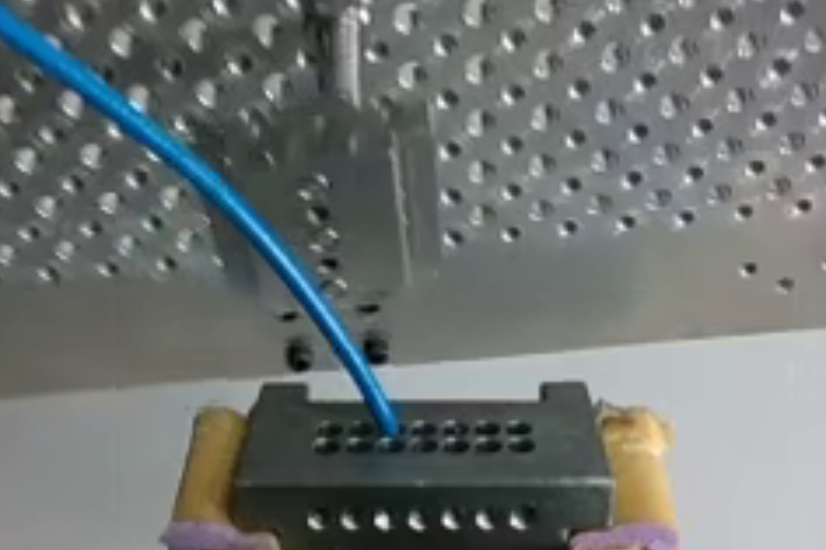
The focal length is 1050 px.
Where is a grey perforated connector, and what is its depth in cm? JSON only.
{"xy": [404, 516], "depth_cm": 11.2}
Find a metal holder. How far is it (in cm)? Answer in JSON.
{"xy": [344, 201], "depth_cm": 34.6}
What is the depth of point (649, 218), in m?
0.362
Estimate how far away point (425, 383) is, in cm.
42.6
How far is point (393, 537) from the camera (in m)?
0.113
